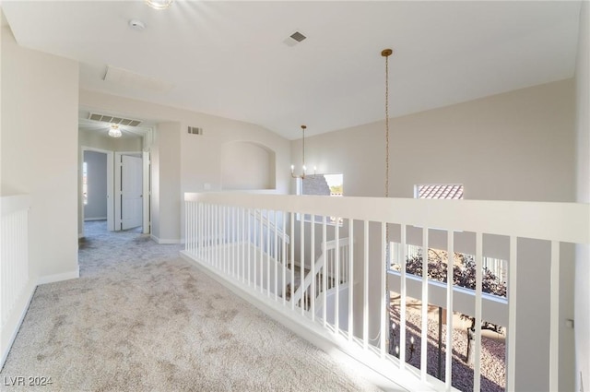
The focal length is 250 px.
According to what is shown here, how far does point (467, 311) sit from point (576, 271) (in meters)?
1.85

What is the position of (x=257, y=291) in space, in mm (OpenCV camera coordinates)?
(-347, 890, 2309)

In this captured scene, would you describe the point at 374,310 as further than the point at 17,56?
Yes

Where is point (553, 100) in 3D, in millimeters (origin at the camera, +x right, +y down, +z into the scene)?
(3483, -1279, 3350)

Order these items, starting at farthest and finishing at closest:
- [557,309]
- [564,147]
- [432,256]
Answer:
[432,256] > [564,147] > [557,309]

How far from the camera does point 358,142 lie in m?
5.79

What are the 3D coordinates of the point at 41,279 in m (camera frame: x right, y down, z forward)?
(-2.87, 0.94, 2.82)

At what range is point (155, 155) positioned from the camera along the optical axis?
18.1 ft

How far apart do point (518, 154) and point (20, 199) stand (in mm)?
5910

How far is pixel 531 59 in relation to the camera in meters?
3.06

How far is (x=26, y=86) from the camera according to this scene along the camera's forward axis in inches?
110

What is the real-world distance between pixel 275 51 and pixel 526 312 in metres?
5.01

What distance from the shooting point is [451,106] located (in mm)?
4293

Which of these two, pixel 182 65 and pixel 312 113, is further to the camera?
pixel 312 113

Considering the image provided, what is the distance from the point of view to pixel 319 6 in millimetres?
2467

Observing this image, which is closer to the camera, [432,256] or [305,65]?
[305,65]

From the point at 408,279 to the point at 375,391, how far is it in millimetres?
3930

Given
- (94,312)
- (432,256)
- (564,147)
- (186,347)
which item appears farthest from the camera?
(432,256)

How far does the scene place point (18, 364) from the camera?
1492 millimetres

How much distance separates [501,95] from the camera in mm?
3760

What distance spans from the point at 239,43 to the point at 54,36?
1.97 meters

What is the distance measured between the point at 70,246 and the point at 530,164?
20.3 ft

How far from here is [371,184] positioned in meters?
5.48
